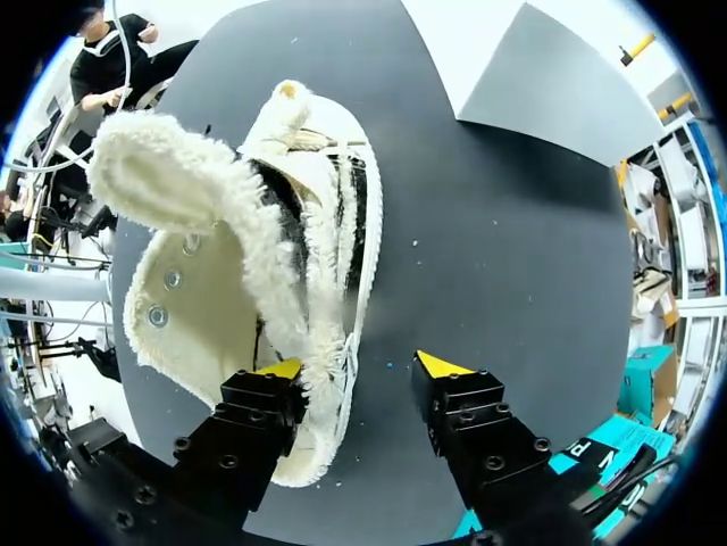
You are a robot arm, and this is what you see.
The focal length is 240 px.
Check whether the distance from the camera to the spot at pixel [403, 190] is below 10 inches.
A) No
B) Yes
B
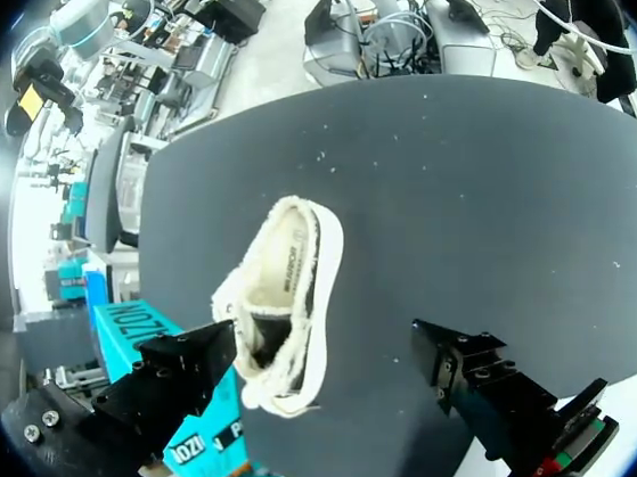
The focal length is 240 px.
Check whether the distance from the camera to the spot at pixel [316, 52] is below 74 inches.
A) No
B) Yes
B
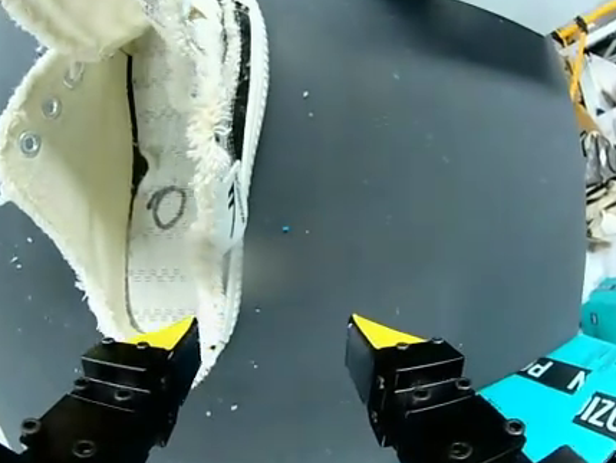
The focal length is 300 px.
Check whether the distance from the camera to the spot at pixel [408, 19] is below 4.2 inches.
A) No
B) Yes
A
